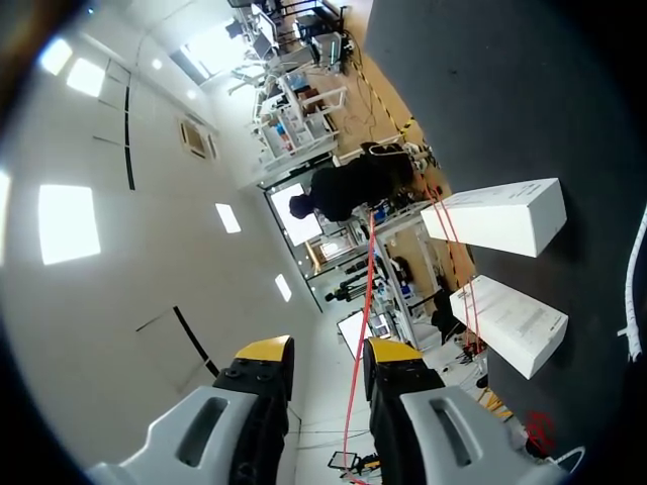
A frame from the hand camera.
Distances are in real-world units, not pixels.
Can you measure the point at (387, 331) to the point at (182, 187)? 337 centimeters
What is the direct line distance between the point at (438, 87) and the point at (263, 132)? 463 centimeters
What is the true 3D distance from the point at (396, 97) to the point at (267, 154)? 336 centimeters
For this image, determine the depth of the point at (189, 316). 170 centimeters
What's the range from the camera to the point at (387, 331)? 246 centimeters
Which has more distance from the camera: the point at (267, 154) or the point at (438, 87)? The point at (267, 154)
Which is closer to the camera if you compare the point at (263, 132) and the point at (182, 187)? The point at (182, 187)
